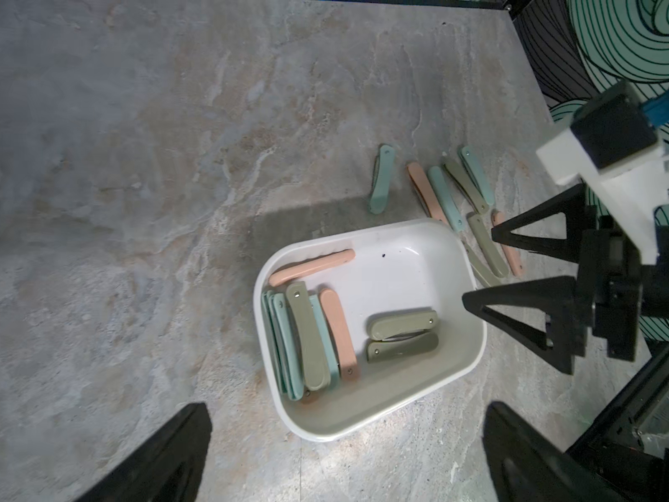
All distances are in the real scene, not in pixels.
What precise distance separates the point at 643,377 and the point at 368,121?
0.65 metres

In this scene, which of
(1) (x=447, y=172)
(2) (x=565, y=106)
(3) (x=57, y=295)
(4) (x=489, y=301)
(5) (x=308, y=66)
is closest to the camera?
(4) (x=489, y=301)

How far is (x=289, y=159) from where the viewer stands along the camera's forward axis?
0.35 meters

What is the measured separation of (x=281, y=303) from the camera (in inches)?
11.36

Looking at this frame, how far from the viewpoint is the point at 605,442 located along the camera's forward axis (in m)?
0.41

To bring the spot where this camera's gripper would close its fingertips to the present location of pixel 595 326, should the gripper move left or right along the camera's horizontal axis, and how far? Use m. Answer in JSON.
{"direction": "right", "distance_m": 0.169}

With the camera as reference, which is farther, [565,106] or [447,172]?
[565,106]

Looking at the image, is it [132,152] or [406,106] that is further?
[406,106]

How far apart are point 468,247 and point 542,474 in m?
0.38

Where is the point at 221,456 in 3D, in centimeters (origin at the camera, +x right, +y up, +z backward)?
(-10.5, -17.9, -26.1)

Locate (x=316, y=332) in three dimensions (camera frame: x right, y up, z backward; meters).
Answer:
(-0.018, -0.079, -0.291)

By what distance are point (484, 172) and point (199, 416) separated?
50.4 centimetres

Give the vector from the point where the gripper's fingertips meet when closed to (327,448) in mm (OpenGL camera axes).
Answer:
(-10, -142, -198)

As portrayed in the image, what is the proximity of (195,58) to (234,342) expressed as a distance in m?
0.31

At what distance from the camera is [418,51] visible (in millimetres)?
470

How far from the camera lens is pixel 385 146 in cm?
39.4

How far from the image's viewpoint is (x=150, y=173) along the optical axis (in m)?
0.29

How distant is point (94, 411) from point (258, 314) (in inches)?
6.12

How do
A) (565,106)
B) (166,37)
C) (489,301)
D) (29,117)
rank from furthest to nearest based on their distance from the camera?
1. (565,106)
2. (166,37)
3. (29,117)
4. (489,301)

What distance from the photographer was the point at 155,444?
0.07 metres

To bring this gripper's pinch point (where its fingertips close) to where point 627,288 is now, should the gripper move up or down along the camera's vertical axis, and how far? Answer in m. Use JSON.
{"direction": "up", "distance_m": 0.031}

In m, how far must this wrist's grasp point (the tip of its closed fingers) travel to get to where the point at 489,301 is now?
0.18

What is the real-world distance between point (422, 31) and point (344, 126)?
257mm

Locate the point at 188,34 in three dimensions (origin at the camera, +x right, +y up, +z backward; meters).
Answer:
(-0.170, 0.237, -0.338)

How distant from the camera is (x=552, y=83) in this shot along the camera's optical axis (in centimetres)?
60.2

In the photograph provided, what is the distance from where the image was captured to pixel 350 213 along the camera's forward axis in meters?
0.36

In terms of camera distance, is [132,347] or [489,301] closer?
[489,301]
